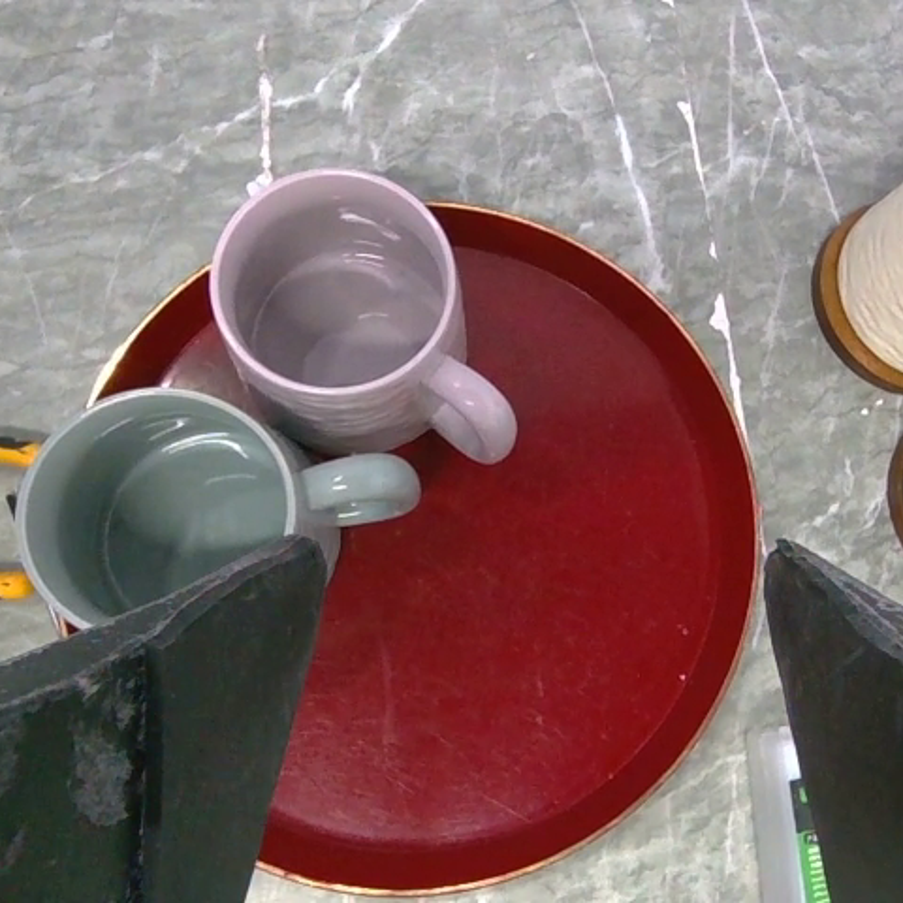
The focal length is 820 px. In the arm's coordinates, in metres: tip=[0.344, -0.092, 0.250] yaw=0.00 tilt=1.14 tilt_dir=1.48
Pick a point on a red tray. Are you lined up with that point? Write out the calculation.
Red tray: at (538, 606)
Where the gripper would land, going straight down: (466, 617)
Gap right in the image: about 0.034 m
Gap up in the image: about 0.006 m
Image right, in the arm's axes = (cos(yaw), sin(yaw)) = (cos(0.00), sin(0.00)) = (1.000, 0.000)
Image up, in the arm's axes = (-sin(yaw), cos(yaw)) = (0.000, 1.000)
Move = gap right * image right + gap up * image up = 0.034 * (1.000, 0.000) + 0.006 * (0.000, 1.000) = (0.034, 0.006) m
Target = tip + move = (0.344, -0.092) + (0.034, 0.006) = (0.378, -0.086) m
Length of the move = sqrt(0.034^2 + 0.006^2) = 0.035 m
Lined up (within 0.02 m)? 0.035 >= 0.02, so no
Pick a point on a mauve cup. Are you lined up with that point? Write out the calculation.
Mauve cup: at (333, 277)
Where the gripper would land, going straight down: (466, 617)
Gap right in the image: about -0.068 m
Gap up in the image: about 0.155 m
Image right, in the arm's axes = (cos(yaw), sin(yaw)) = (cos(0.00), sin(0.00)) = (1.000, 0.000)
Image up, in the arm's axes = (-sin(yaw), cos(yaw)) = (0.000, 1.000)
Move = gap right * image right + gap up * image up = -0.068 * (1.000, 0.000) + 0.155 * (0.000, 1.000) = (-0.068, 0.155) m
Target = tip + move = (0.344, -0.092) + (-0.068, 0.155) = (0.276, 0.063) m
Length of the move = sqrt((-0.068)^2 + 0.155^2) = 0.169 m
Lined up (within 0.02 m)? 0.169 >= 0.02, so no
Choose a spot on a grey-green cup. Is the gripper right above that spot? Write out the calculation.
Grey-green cup: at (162, 484)
Where the gripper would land, going straight down: (466, 617)
Gap right in the image: about -0.132 m
Gap up in the image: about 0.053 m
Image right, in the arm's axes = (cos(yaw), sin(yaw)) = (cos(0.00), sin(0.00)) = (1.000, 0.000)
Image up, in the arm's axes = (-sin(yaw), cos(yaw)) = (0.000, 1.000)
Move = gap right * image right + gap up * image up = -0.132 * (1.000, 0.000) + 0.053 * (0.000, 1.000) = (-0.132, 0.053) m
Target = tip + move = (0.344, -0.092) + (-0.132, 0.053) = (0.212, -0.039) m
Length of the move = sqrt((-0.132)^2 + 0.053^2) = 0.142 m
Lined up (within 0.02 m)? 0.142 >= 0.02, so no
